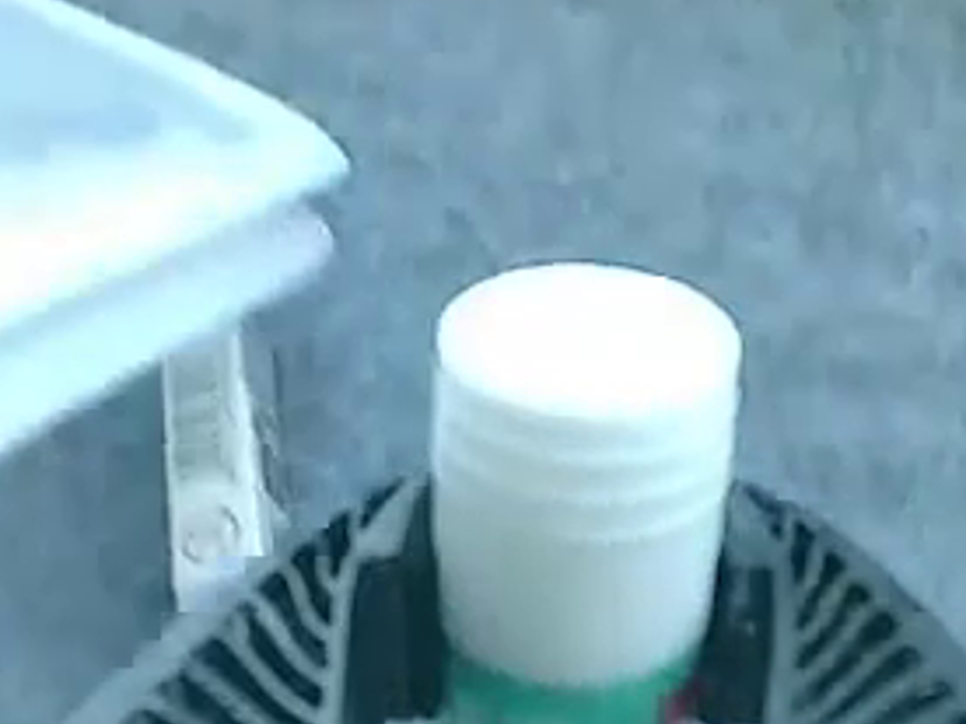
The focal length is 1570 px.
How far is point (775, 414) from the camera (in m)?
0.276
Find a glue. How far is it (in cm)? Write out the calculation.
Position in the image: (544, 673)
Endpoints: (450, 657), (691, 671)
Span in the image = √((691 - 450)² + (671 - 657)²) = 241 px
Physical span ≈ 1.8 cm
Depth = focal length × physical span / span in the image = 1570 × 1.8 / 241 = 11.7 cm
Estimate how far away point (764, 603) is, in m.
0.118
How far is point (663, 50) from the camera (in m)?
0.323
